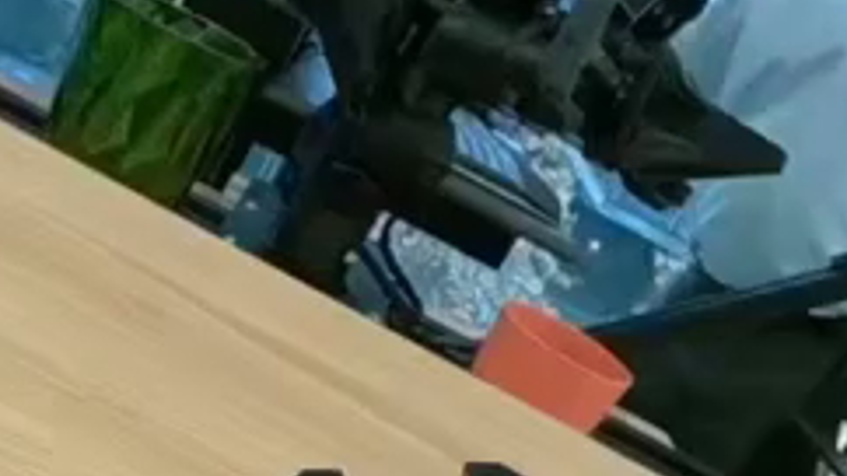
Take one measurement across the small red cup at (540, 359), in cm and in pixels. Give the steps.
Actual size ≈ 7.3 cm
Endpoints: (492, 333), (619, 401)
Size in the image = √((619 − 492)² + (401 − 333)²) = 144 px
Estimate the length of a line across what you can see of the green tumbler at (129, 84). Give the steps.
Actual size ≈ 9.2 cm
Endpoints: (75, 57), (228, 133)
Size in the image = √((228 − 75)² + (133 − 57)²) = 171 px
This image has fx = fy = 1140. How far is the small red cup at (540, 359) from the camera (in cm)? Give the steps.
Distance from the camera = focal length × actual size / size in the image = 1140 × 7.3 / 144 = 57.8 cm
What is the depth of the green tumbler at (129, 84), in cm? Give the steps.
Distance from the camera = focal length × actual size / size in the image = 1140 × 9.2 / 171 = 61.3 cm
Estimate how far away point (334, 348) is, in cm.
27.1
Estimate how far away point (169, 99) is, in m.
0.596
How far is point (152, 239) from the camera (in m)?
0.274
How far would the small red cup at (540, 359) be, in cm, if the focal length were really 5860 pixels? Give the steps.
Distance from the camera = focal length × actual size / size in the image = 5860 × 7.3 / 144 = 297.1 cm
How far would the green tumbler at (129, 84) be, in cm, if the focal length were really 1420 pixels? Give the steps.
Distance from the camera = focal length × actual size / size in the image = 1420 × 9.2 / 171 = 76.4 cm
